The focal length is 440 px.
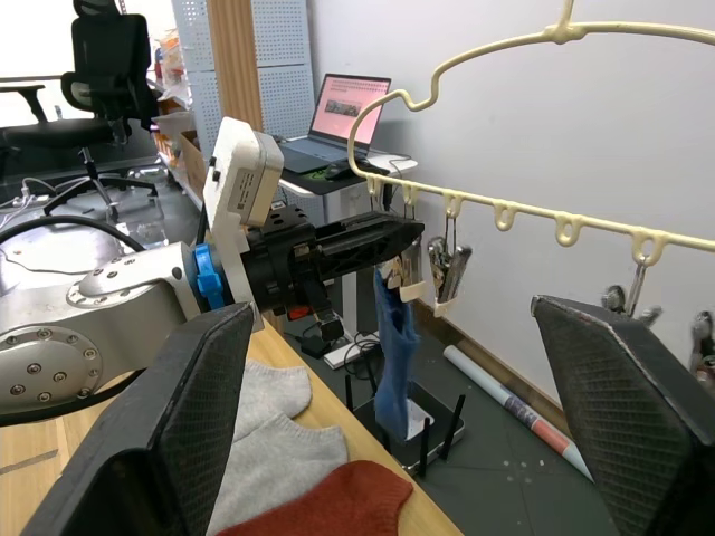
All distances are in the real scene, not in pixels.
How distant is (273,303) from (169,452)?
18.8 cm

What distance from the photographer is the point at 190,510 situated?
6.8cm

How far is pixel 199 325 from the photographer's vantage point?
0.282 ft

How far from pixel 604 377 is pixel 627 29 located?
159mm

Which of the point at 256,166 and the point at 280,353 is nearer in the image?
the point at 256,166

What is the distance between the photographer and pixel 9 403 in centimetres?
20.1

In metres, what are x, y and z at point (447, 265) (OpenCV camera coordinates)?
(0.055, 0.000, 0.265)

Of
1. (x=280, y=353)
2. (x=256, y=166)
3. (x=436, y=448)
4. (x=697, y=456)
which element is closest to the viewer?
(x=697, y=456)

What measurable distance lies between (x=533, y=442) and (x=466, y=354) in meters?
0.356

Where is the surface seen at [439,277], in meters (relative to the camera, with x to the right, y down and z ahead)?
(0.051, 0.008, 0.272)

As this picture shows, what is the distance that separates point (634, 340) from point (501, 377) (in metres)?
1.339

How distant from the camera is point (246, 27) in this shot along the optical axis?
19.49 inches

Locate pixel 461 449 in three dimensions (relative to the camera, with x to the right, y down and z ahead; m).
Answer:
(0.271, 0.478, 1.119)

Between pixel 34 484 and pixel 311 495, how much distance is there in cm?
24.3

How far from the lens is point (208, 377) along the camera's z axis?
0.076 meters

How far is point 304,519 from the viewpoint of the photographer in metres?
0.336

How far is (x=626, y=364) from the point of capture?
0.232ft

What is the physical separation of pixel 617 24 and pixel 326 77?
1.526 metres

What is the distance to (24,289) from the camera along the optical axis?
0.762 feet

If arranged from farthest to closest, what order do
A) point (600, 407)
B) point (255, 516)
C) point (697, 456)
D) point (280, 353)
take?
point (280, 353), point (255, 516), point (600, 407), point (697, 456)

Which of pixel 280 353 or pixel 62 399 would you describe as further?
pixel 280 353

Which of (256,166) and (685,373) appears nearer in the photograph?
(685,373)

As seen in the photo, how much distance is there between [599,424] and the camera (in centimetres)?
8.0
